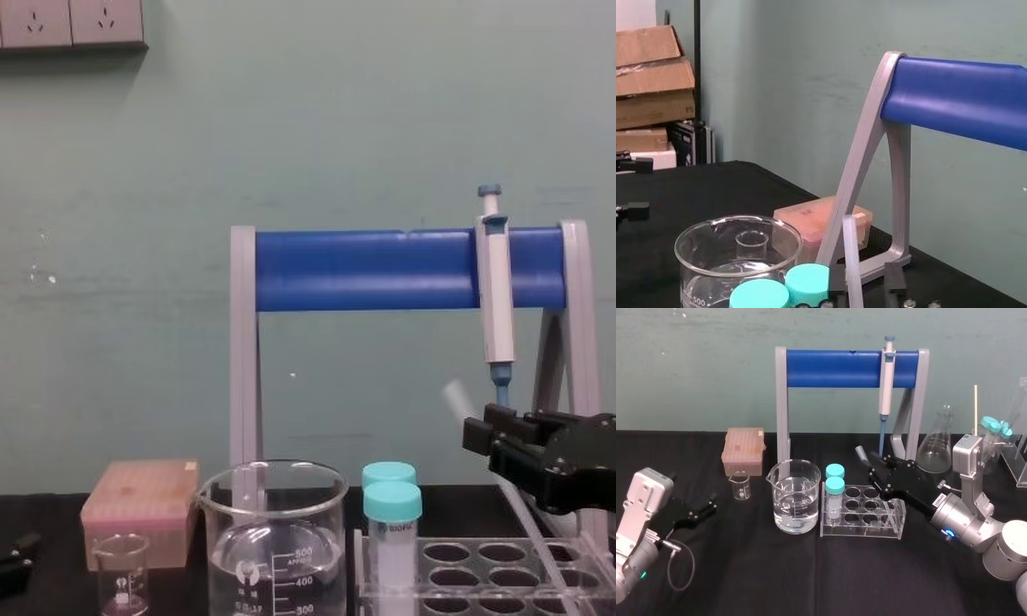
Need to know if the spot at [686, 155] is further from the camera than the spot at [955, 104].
yes

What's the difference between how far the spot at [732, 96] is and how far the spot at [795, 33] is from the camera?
0.44 m

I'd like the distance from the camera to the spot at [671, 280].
0.42 m

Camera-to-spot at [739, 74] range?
1.54 m

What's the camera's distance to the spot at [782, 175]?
1.34 m

